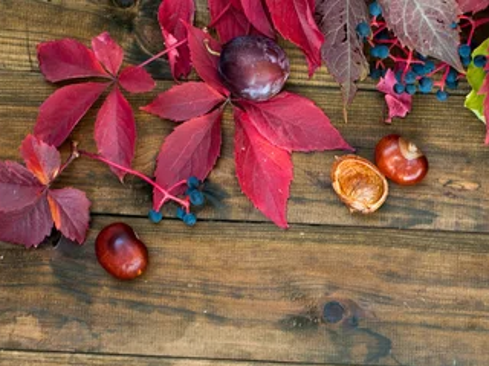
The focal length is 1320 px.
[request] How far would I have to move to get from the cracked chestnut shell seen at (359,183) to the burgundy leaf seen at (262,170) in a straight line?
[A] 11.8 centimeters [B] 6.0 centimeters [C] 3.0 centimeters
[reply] [B] 6.0 centimeters
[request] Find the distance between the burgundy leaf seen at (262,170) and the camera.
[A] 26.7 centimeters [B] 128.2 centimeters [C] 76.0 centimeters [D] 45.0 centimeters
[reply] [C] 76.0 centimeters
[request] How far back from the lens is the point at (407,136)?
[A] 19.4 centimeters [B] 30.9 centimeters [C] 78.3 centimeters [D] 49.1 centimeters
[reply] [C] 78.3 centimeters
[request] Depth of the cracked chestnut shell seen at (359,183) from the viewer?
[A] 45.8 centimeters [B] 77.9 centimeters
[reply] [B] 77.9 centimeters
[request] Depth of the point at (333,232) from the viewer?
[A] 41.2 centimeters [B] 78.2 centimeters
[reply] [B] 78.2 centimeters
